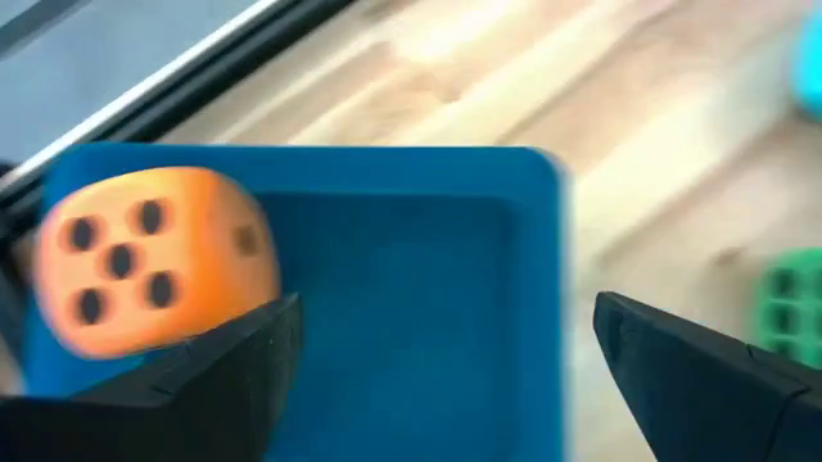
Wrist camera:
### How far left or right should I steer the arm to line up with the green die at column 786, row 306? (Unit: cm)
It's 19.1 centimetres to the right.

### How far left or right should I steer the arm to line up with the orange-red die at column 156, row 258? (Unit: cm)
It's 12.3 centimetres to the left.

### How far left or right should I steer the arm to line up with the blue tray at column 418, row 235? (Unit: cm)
It's 0.9 centimetres to the left.

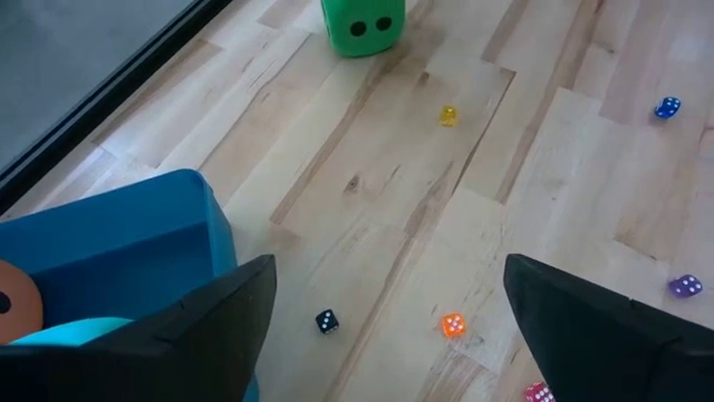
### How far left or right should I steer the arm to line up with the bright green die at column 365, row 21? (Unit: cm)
It's 0.6 centimetres to the left.

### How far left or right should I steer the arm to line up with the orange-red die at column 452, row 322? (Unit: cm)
It's 5.7 centimetres to the right.

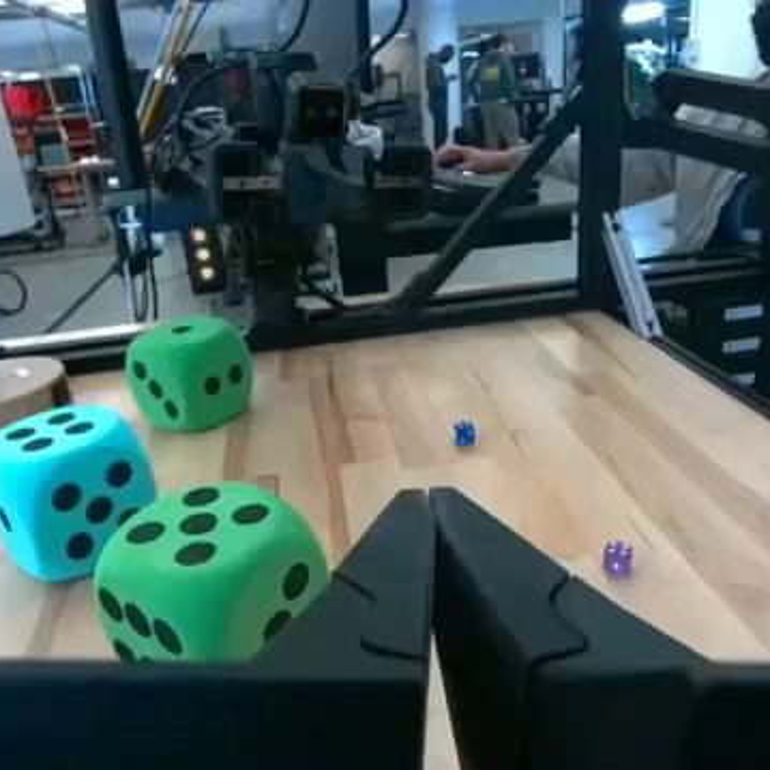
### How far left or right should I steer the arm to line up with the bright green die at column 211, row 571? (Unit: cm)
It's 7.2 centimetres to the left.

